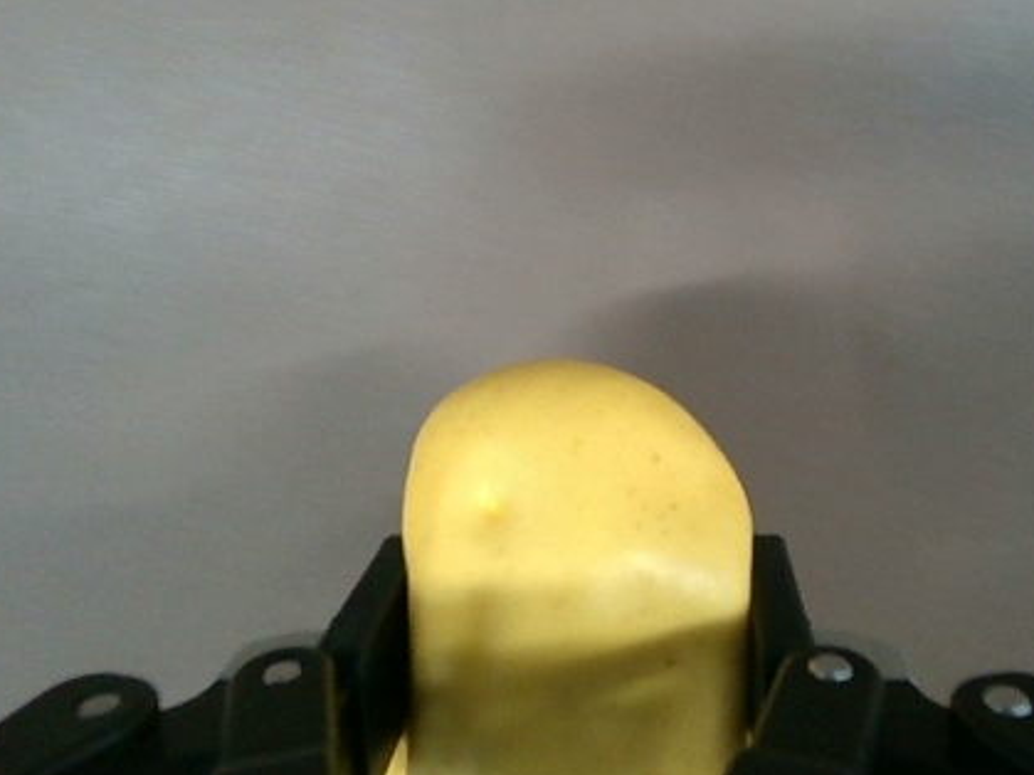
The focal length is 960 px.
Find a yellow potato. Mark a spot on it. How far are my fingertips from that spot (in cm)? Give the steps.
Where the fingertips would meet: at (584, 626), depth ≈ 16.4 cm
Yellow potato: at (573, 519), depth ≈ 13.3 cm
Ahead = object depth − fingertip depth = 13.3 − 16.4 = -3.1 cm
Right of the fingertips ≈ 0.1 cm
Down from the fingertips ≈ -2.7 cm
Distance = √(ahead² + right² + down²) = √((-3.1)² + 0.1² + (-2.7)²) = 4.1 cm
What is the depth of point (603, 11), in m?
0.206
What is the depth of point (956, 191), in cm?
21.2
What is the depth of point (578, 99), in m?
0.208
